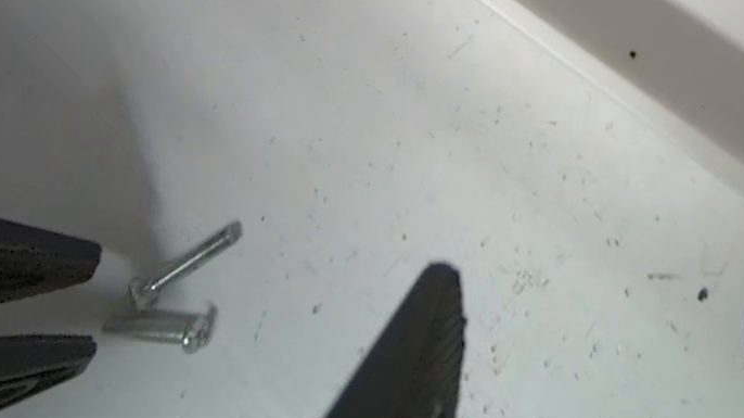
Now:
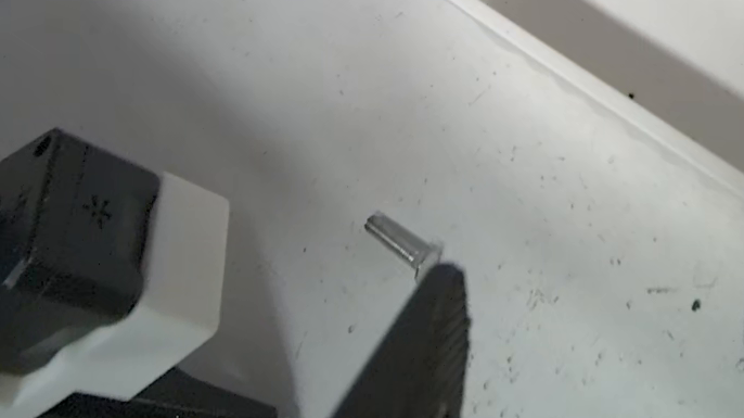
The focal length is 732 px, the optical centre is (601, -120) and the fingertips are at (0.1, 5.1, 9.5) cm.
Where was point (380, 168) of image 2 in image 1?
[346, 128]
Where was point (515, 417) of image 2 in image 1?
[500, 413]
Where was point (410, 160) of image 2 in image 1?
[381, 119]
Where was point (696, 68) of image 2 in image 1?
[708, 26]
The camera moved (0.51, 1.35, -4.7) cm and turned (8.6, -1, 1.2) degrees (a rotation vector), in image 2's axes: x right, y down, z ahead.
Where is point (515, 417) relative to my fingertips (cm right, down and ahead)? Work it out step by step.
Same point in image 1: (500, 413)
Lens distortion: small
Without the rotation = (500, 413) rotated by (-8.6, 1, -1.2) degrees = (514, 604)
Parallax in y = 604 − 417 = 187 px
Pixels from centre = 604 − (-120) = 724 px
Depth = (focal length × move down − pixels from centre × move ahead) / parallax = (732 × 1.35 − 724 × (-4.7)) / 187 = (988.2 − (-3402.8)) / 187 = 4391 / 187 = 23.5 cm
Right of the camera ≈ -2.8 cm
Down from the camera ≈ 16.1 cm
Offset = (right, down, depth) − fingertips = (-2.8, 16.1, 23.5) − (0.1, 5.1, 9.5) = (-2.9, 11.0, 14.0) cm
Would the fingertips close on that exact spot? no
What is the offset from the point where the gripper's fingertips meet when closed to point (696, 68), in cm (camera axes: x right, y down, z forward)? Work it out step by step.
Same point in image 1: (708, 26)
Lens distortion: small
Without the rotation = (708, 26) rotated by (-8.6, 1, -1.2) degrees = (730, 143)
Parallax in y = 143 − 68 = 75 px
Pixels from centre = 143 − (-120) = 263 px
Depth = (focal length × move down − pixels from centre × move ahead) / parallax = (732 × 1.35 − 263 × (-4.7)) / 75 = (988.2 − (-1236.1)) / 75 = 2224.3 / 75 = 29.7 cm
Right of the camera ≈ 3.9 cm
Down from the camera ≈ 7.1 cm
Offset = (right, down, depth) − fingertips = (3.9, 7.1, 29.7) − (0.1, 5.1, 9.5) = (3.8, 2.0, 20.2) cm
Would the fingertips close on that exact spot? no
